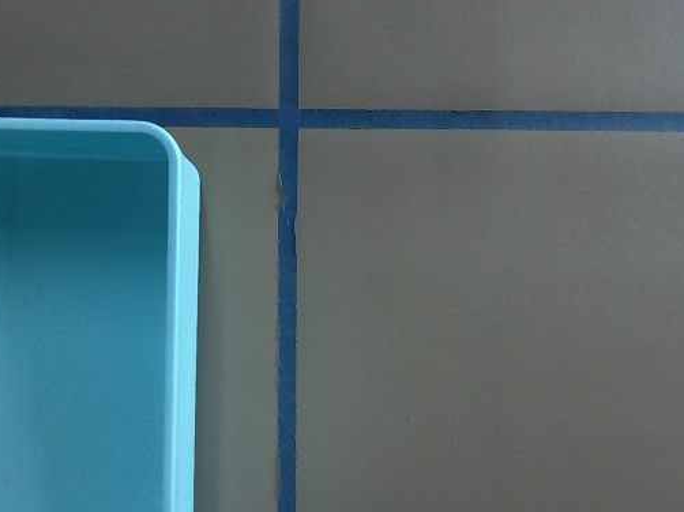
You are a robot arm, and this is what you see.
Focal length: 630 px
### Work out how far the point at 484,135 is from the camera's viewpoint. (in centimetres) Reply in plain English.
The camera is 33.4cm from the point at 484,135.

### What distance separates the point at 593,331 from the point at 94,90, in centimetres? Reply in plain English.
Close to 29.6cm.

### Depth reading at the point at 94,90, in centimetres? Reply in plain English.
Looks like 32.1cm.

### How far from the camera would you say the point at 649,230 is, in centimetres? Reply in plain English.
It's about 34.5cm away.

### Estimate depth: the point at 228,428. (in centimetres) Reply in plain English.
Close to 34.3cm.

### For this image, determine the depth of the point at 83,384. (in centimetres) Reply in plain English.
Depth: 33.0cm.

